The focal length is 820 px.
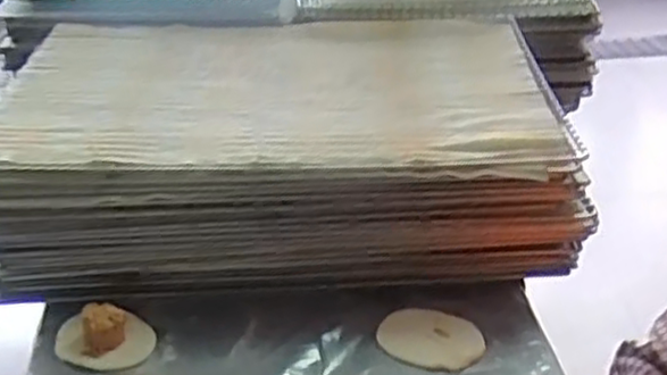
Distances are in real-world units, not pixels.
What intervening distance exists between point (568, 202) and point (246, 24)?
0.500 metres

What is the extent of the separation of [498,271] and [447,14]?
0.473 m

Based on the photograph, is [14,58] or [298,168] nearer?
[298,168]

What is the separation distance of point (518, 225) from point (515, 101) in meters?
0.147

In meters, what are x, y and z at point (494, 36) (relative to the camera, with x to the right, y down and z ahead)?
(0.208, -0.193, 1.100)

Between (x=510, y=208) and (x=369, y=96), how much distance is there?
8.64 inches

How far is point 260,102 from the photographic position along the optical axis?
91.0cm

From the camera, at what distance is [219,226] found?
31.13 inches

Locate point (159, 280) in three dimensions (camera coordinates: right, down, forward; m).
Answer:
(-0.176, 0.094, 0.817)

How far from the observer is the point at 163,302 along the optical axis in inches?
31.76

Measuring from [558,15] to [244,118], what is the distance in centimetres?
54.3

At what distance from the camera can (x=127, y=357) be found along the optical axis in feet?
2.434

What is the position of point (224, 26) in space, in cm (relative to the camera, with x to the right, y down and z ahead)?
(-14.2, -20.6, 108.0)

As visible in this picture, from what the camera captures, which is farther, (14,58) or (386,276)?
(14,58)

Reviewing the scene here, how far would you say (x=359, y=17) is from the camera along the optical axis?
3.750 ft

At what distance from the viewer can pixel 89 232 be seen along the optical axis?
77.4 centimetres

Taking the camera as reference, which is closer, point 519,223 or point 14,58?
point 519,223

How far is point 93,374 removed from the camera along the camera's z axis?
0.727 m

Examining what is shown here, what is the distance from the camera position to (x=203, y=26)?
1.076m

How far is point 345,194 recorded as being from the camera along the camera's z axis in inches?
31.01

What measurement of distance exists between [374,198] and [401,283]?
0.097 meters
